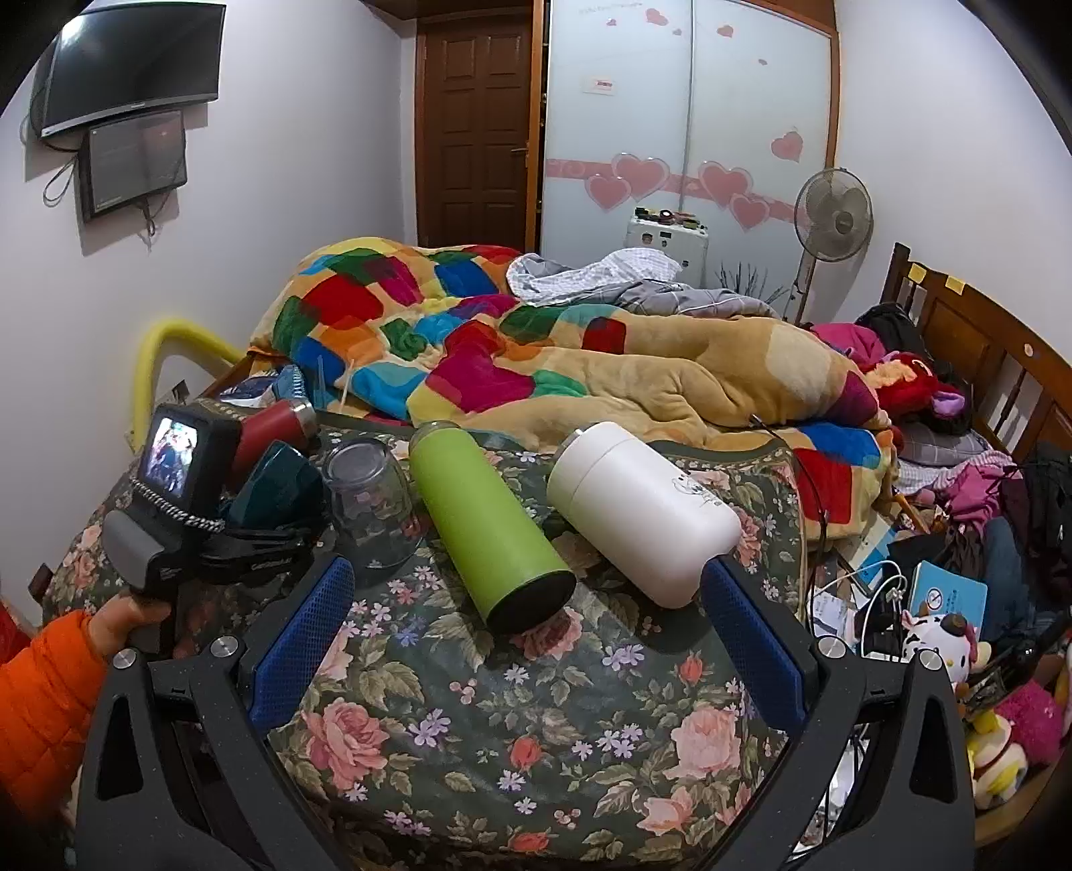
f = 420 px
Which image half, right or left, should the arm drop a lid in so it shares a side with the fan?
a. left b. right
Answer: b
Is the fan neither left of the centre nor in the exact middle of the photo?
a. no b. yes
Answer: b
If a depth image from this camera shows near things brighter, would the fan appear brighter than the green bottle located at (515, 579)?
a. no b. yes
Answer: a
